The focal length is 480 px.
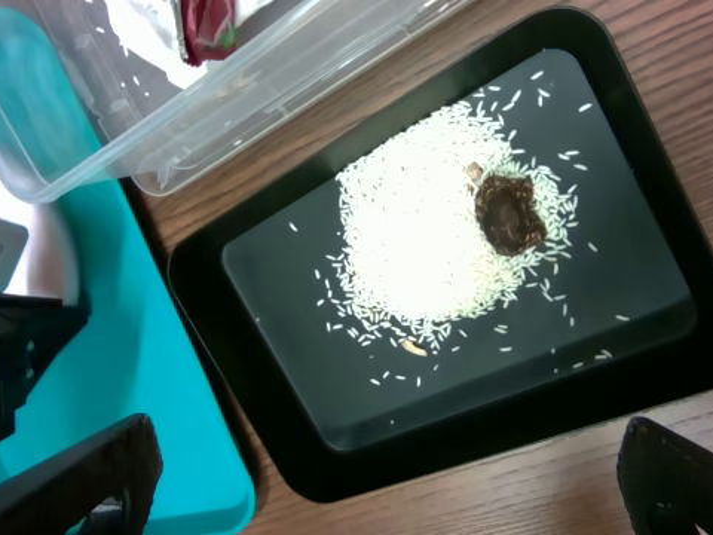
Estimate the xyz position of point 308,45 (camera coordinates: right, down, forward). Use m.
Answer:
(-0.022, -0.101, 0.220)

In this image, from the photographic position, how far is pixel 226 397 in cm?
36.3

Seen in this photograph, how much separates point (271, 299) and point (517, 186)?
175 mm

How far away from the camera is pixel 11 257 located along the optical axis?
29.4cm

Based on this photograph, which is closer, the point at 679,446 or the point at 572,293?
the point at 679,446

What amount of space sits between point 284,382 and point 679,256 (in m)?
0.253

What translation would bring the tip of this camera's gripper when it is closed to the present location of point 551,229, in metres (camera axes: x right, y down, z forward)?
(0.099, -0.055, 0.157)

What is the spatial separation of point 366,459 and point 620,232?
216 mm

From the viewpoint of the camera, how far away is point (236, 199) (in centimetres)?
32.2

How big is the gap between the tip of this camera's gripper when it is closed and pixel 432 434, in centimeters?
22.9

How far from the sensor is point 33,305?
1.066 ft

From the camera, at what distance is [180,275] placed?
1.017ft

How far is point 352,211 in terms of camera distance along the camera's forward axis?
11.44 inches

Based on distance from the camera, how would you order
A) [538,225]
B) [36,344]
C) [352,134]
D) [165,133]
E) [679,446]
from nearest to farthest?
[679,446]
[165,133]
[538,225]
[352,134]
[36,344]

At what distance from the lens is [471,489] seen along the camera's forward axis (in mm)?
309

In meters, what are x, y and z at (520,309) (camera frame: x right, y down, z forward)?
(0.094, 0.024, 0.269)

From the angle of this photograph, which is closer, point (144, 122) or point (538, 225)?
point (144, 122)

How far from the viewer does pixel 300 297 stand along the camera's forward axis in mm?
320

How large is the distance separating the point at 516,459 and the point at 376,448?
9.2 centimetres

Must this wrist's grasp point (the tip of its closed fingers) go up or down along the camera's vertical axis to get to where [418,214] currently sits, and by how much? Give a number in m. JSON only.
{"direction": "up", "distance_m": 0.065}

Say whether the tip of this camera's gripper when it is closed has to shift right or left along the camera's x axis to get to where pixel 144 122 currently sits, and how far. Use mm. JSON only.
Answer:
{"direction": "left", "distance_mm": 96}

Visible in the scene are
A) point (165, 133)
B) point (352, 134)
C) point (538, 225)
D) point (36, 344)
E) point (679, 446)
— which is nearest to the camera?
point (679, 446)

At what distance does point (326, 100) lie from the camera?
281 millimetres

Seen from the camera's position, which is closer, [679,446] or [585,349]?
[679,446]

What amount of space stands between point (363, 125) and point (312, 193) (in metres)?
0.054

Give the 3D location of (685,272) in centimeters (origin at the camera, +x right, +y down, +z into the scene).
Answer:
(16.9, 0.3, 23.5)

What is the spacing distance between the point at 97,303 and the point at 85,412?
4.15 inches
